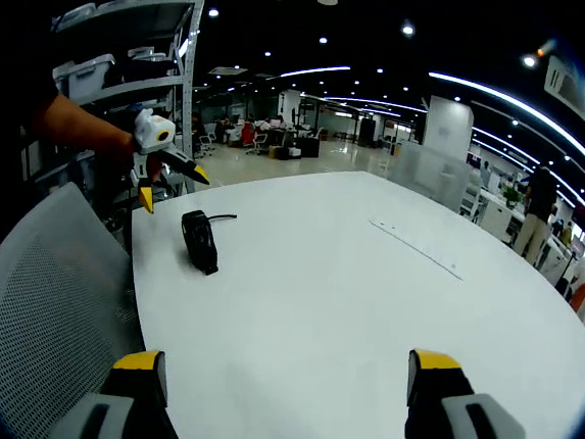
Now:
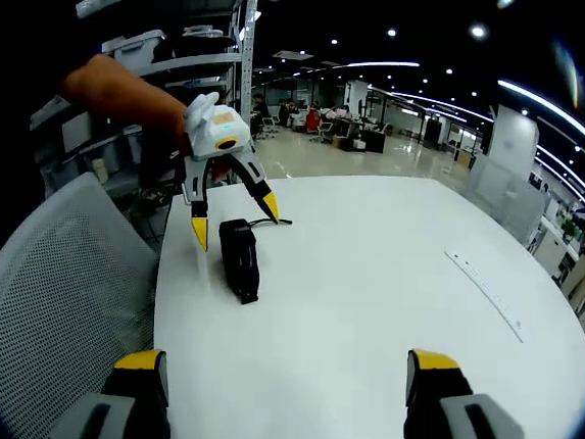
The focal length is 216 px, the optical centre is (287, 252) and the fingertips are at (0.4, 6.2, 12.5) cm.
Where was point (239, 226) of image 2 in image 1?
[196, 214]
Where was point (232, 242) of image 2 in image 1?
[193, 226]
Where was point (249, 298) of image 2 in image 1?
[211, 269]
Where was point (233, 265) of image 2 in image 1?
[195, 244]
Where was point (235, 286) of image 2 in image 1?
[198, 263]
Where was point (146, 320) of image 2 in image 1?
[128, 316]
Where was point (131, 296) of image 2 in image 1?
[112, 296]
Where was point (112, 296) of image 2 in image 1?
[96, 296]
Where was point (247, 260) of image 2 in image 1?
[206, 239]
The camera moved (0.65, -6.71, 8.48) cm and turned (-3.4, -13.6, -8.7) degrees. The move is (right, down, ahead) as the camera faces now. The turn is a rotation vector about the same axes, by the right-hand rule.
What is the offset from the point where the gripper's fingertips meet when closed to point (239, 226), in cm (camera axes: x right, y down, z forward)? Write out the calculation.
Match in image 1: (196, 214)
Lens distortion: too large to triangulate
Estimated depth ≈ 27.9 cm
Right of the camera ≈ -6.4 cm
Down from the camera ≈ -3.5 cm
Offset = (right, down, depth) - fingertips = (-6.4, -3.5, 27.9) - (0.4, 6.2, 12.5) = (-6.8, -9.7, 15.4) cm
Would the fingertips close on that exact spot? no
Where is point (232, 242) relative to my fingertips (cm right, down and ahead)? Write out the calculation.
Match in image 1: (193, 226)
Lens distortion: too large to triangulate
Estimated depth ≈ 26.9 cm
Right of the camera ≈ -7.1 cm
Down from the camera ≈ -1.3 cm
Offset = (right, down, depth) - fingertips = (-7.1, -1.3, 26.9) - (0.4, 6.2, 12.5) = (-7.5, -7.5, 14.4) cm
Would the fingertips close on that exact spot? no
